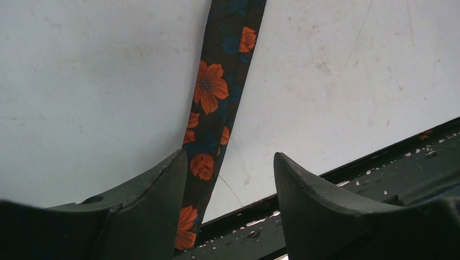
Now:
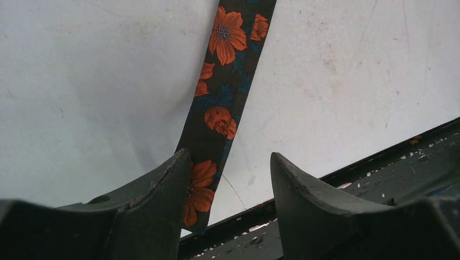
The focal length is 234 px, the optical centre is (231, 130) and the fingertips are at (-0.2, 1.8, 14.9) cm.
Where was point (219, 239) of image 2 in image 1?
[220, 232]
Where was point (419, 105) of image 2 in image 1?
[427, 99]
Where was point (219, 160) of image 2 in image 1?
[215, 164]
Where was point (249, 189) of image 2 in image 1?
[245, 189]
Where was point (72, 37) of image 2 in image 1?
[84, 65]
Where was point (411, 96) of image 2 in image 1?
[417, 91]
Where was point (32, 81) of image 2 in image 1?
[56, 104]
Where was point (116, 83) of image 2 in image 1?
[122, 101]
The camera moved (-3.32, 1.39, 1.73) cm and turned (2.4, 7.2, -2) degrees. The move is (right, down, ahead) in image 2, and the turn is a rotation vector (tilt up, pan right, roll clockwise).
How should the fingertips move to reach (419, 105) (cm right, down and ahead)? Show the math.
In image 1: (427, 99)
Lens distortion: small
Without the rotation = (427, 99) rotated by (-2.4, -7.2, 2) degrees = (382, 117)
Shift in x = 382 - 419 = -37 px
Pixels from centre = 382 - 231 = 151 px
Depth = (focal length × move right - pixels from centre × move ahead) / shift = (234 × (-3.32) - 151 × 1.73) / (-37) = (-776.88 - 261.23) / (-37) = -1038.11 / (-37) = 28.1 cm
Right of the camera ≈ 22.9 cm
Down from the camera ≈ -3.1 cm
From the fingertips = (right, down, depth) - fingertips = (22.9, -3.1, 28.1) - (-0.2, 1.8, 14.9) = (23.1, -4.9, 13.2) cm
Would closing now pinch that exact spot? no
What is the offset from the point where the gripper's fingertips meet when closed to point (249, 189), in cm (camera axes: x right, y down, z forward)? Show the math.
In image 1: (245, 189)
Lens distortion: small
Without the rotation = (245, 189) rotated by (-2.4, -7.2, 2) degrees = (213, 200)
Shift in x = 213 - 249 = -36 px
Pixels from centre = 213 - 231 = -18 px
Depth = (focal length × move right - pixels from centre × move ahead) / shift = (234 × (-3.32) - (-18) × 1.73) / (-36) = (-776.88 - (-31.14)) / (-36) = -745.74 / (-36) = 20.7 cm
Right of the camera = (x - centre x) × depth / focal length = (249 - 231) × 20.7 / 234 = 1.6 cm
Down from the camera = (y - centre y) × depth / focal length = (189 - 130) × 20.7 / 234 = 5.2 cm
From the fingertips = (right, down, depth) - fingertips = (1.6, 5.2, 20.7) - (-0.2, 1.8, 14.9) = (1.8, 3.4, 5.8) cm
Would closing now pinch that exact spot? no
